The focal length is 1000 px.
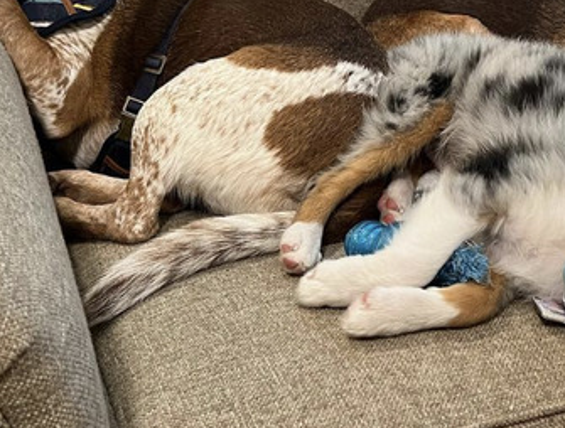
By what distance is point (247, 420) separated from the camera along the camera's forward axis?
1.29 metres

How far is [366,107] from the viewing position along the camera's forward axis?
6.00 feet

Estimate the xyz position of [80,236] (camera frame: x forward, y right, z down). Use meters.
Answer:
(1.78, -0.35, 0.04)

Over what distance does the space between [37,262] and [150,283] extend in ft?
1.26

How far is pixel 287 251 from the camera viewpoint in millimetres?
1596

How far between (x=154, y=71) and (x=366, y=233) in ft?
1.88

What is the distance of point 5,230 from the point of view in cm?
118

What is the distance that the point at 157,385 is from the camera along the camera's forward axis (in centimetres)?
136

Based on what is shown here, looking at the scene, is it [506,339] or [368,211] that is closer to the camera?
[506,339]

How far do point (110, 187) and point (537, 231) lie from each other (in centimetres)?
81

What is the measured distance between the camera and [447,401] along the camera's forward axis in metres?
1.32

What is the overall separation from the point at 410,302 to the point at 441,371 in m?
0.11

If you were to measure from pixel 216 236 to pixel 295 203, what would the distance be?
0.71ft

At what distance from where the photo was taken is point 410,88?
1814mm

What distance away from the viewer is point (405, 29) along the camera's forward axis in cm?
215

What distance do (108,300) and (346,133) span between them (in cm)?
54

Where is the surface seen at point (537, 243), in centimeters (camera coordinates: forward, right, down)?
(155, 40, 5)

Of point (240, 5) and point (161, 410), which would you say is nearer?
point (161, 410)

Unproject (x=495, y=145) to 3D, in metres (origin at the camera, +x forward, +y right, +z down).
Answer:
(1.63, 0.35, -0.11)

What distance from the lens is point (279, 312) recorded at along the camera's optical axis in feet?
4.90
